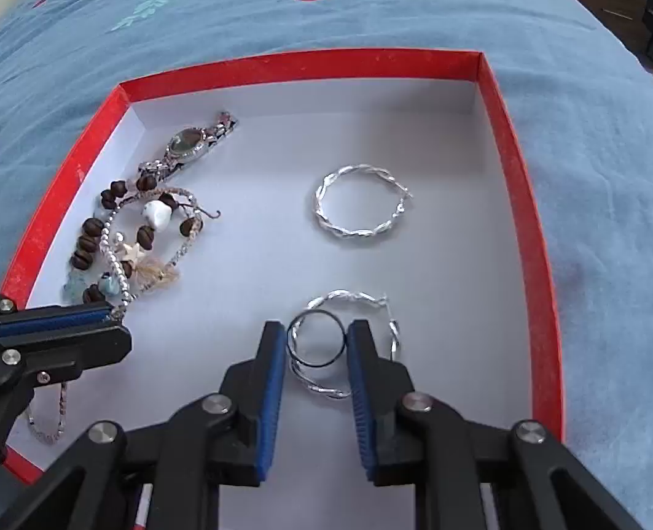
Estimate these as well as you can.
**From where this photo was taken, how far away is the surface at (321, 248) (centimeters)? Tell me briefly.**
The estimated depth of the surface at (321, 248) from the camera is 15.0 cm.

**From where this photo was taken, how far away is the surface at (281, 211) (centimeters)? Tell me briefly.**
The estimated depth of the surface at (281, 211) from the camera is 16.1 cm.

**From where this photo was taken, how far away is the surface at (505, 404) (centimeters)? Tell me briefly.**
The estimated depth of the surface at (505, 404) from the camera is 10.7 cm.

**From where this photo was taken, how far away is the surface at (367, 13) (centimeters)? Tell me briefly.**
The estimated depth of the surface at (367, 13) from the camera is 23.8 cm.

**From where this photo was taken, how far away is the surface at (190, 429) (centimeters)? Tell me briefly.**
The estimated depth of the surface at (190, 429) from the camera is 7.1 cm.

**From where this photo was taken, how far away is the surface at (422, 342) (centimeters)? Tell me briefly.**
The estimated depth of the surface at (422, 342) from the camera is 12.6 cm.

